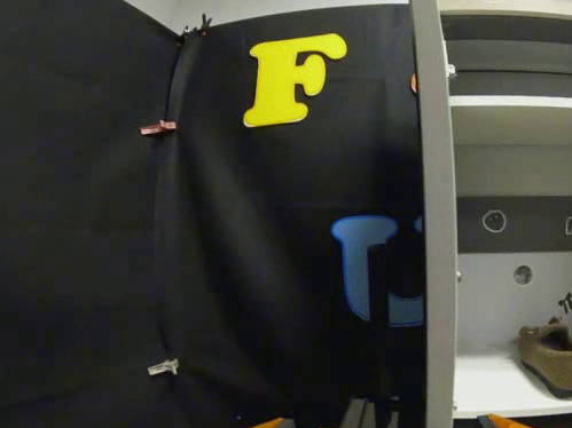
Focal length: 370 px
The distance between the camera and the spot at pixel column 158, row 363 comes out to 33.8 in.
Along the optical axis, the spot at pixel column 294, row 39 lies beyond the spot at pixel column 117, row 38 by 7.6 in.
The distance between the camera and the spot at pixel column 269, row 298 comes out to 38.1 in.
